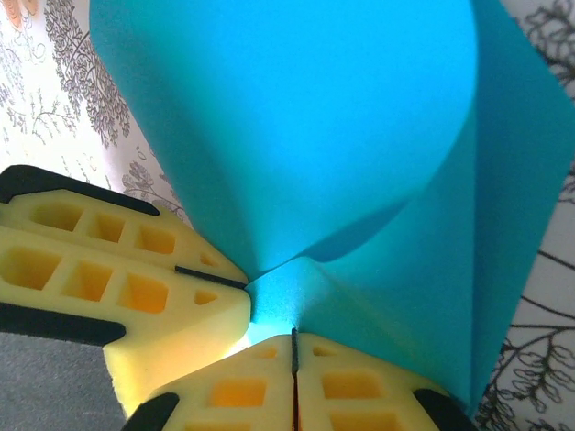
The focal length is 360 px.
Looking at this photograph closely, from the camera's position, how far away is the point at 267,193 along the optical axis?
3.37 inches

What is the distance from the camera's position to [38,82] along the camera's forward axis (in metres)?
0.21

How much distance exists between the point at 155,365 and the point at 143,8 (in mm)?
94

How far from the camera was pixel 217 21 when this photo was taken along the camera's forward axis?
0.08 metres

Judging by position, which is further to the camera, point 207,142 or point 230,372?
point 207,142

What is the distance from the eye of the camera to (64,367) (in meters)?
0.07

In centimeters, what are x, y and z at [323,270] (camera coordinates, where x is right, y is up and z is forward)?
(0.8, -1.2, 7.8)

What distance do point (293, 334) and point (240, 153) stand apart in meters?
0.05

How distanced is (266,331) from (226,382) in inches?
1.28

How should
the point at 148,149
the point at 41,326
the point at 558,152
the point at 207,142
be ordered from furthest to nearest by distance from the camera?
the point at 148,149 > the point at 207,142 > the point at 41,326 > the point at 558,152

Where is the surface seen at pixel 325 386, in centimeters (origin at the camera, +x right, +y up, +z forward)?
(0.7, -3.3, 6.8)

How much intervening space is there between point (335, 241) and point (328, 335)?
0.02 meters

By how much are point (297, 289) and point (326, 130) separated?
39 mm

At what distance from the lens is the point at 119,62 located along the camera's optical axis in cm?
12.1

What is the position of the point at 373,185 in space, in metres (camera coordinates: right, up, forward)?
(0.015, 0.005, 0.064)

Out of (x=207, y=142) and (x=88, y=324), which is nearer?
(x=88, y=324)

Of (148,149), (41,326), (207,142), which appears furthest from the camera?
(148,149)

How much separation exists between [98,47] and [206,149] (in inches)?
2.63

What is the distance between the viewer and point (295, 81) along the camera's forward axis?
0.228ft

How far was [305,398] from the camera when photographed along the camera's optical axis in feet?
0.20

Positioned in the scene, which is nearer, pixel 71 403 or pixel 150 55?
pixel 71 403

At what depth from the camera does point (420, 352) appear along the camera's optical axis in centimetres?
6.6

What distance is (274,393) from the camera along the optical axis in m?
0.06
